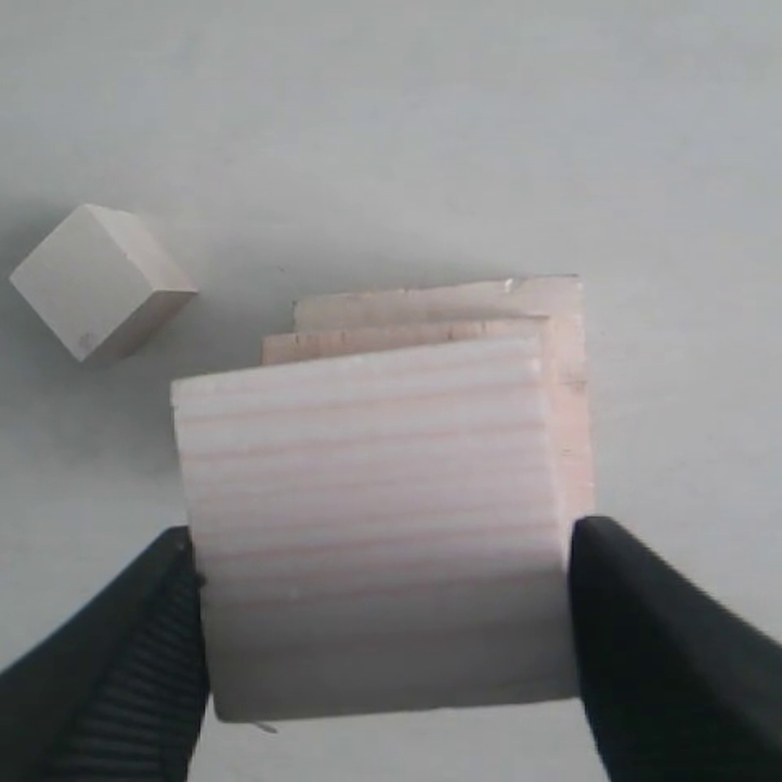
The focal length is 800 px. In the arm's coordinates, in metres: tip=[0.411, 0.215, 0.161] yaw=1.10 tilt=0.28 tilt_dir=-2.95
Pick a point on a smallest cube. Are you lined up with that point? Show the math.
Smallest cube: pixel (101, 281)
Spot straight below the gripper: (386, 585)
Offset right in the image ≈ -0.124 m
Offset up in the image ≈ 0.038 m
Image right, in the arm's axes = (cos(yaw), sin(yaw)) = (cos(1.10), sin(1.10)) = (0.454, 0.891)
Image up, in the arm's axes = (-sin(yaw), cos(yaw)) = (-0.891, 0.454)
Move = offset right · image right + offset up · image up = -0.124 · (0.454, 0.891) + 0.038 · (-0.891, 0.454) = (-0.090, -0.093) m
New position = tip + move = (0.411, 0.215) + (-0.090, -0.093) = (0.321, 0.122) m
Length of the move = √((-0.090)² + (-0.093)²) = 0.129 m
Lined up (within 0.02 m)? 0.129 ≥ 0.02, so no
